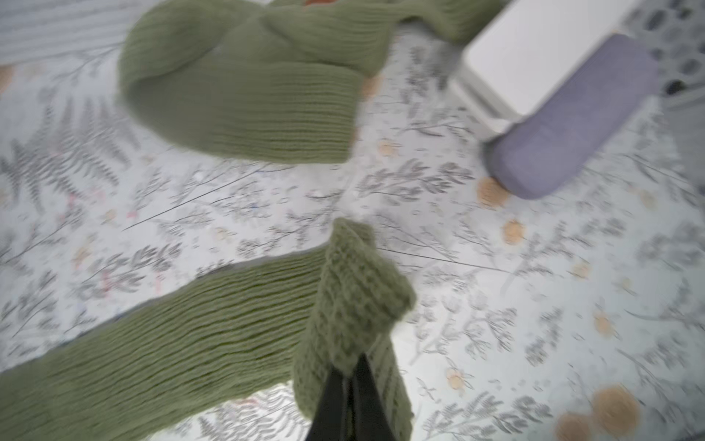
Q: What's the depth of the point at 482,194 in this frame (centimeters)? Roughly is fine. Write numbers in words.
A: Twenty-three centimetres
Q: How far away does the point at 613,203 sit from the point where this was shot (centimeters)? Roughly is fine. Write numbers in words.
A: Twenty-three centimetres
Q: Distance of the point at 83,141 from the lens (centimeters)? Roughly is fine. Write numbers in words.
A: Twenty-four centimetres
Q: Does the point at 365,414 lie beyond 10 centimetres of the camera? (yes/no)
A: No
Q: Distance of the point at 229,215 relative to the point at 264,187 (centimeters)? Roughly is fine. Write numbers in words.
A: Four centimetres
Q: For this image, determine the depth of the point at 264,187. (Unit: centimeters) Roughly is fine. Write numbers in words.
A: Twenty-three centimetres
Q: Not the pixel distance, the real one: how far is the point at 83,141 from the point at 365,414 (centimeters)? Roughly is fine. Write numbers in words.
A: Thirty-four centimetres
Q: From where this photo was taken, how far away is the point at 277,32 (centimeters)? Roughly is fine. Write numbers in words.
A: Twenty-one centimetres
